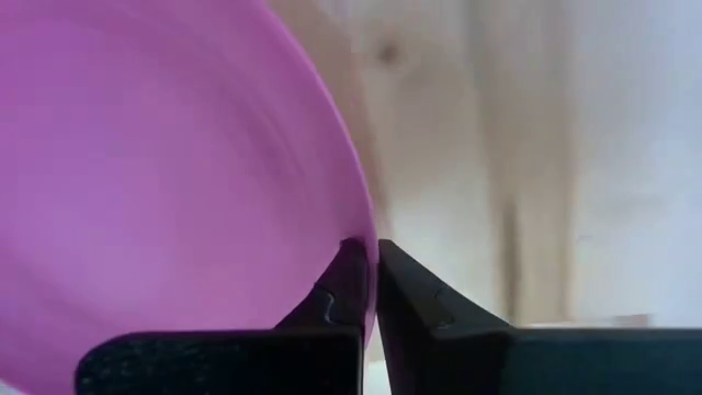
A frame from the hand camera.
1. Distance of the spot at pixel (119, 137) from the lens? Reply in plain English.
12.5 cm, roughly.
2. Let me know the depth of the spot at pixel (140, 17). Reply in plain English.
It's 10.9 cm away.
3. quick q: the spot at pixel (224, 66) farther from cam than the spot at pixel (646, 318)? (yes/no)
No.
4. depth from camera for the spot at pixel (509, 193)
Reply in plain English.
About 12.7 cm.
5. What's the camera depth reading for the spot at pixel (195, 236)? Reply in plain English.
Its depth is about 13.5 cm.
